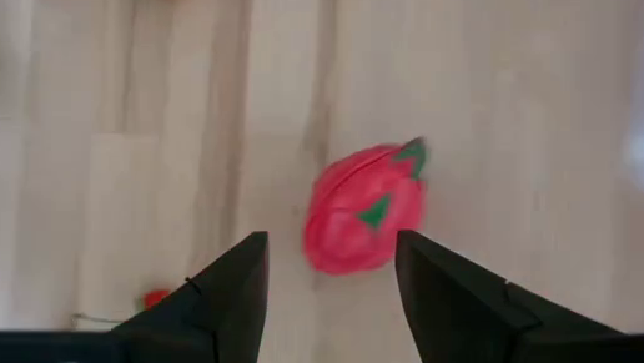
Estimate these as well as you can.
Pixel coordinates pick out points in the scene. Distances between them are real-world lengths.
Can you estimate how far point (20, 283) is from point (642, 81)?

35.2 cm

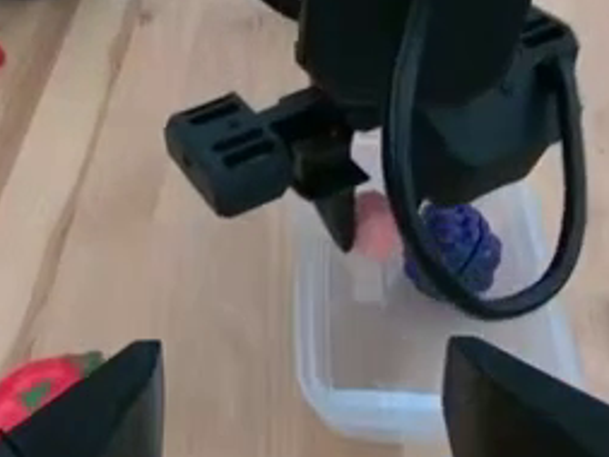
Can you estimate how far point (83, 304) is from point (136, 446)?

34.0 cm

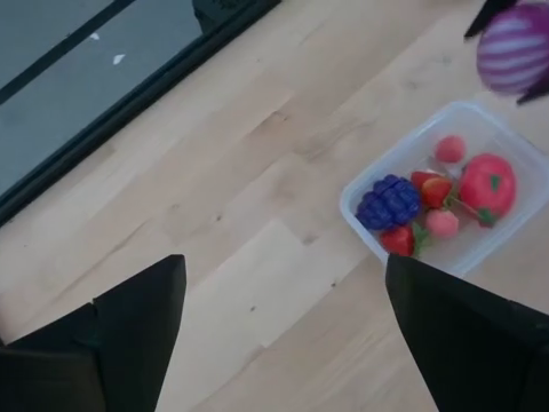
Can you estimate how far point (6, 72) is from point (445, 155)?

182.8 cm

